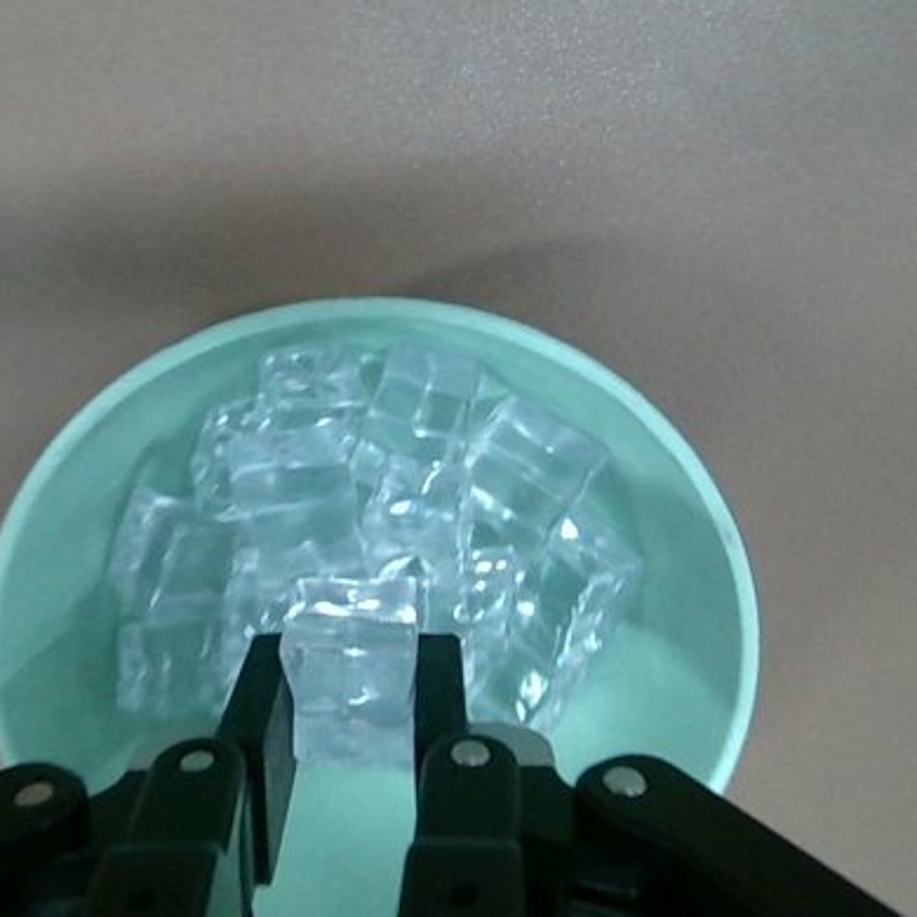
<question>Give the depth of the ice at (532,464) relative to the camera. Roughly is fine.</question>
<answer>18cm.</answer>
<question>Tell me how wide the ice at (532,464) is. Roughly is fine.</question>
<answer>2cm.</answer>
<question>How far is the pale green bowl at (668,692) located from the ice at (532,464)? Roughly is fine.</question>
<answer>5cm.</answer>
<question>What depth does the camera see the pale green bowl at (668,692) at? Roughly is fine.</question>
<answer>17cm.</answer>
